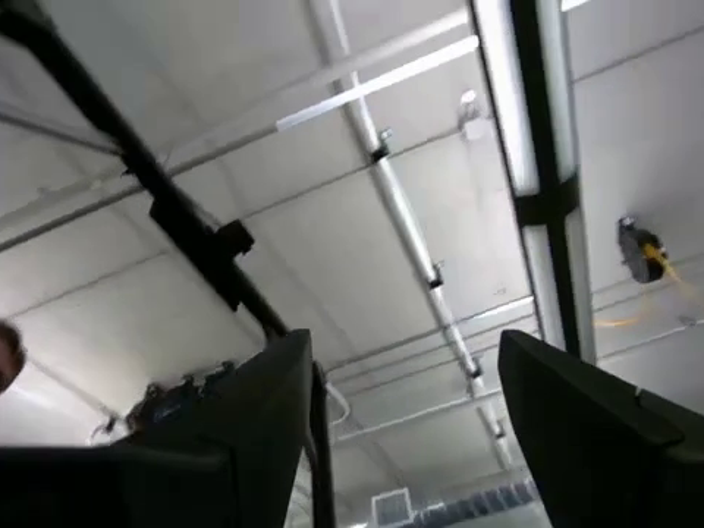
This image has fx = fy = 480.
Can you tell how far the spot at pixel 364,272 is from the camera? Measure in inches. 106.2
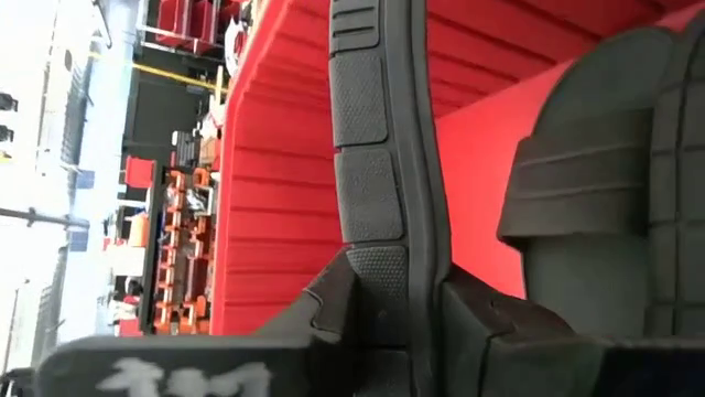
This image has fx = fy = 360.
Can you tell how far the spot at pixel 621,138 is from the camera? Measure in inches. 6.8
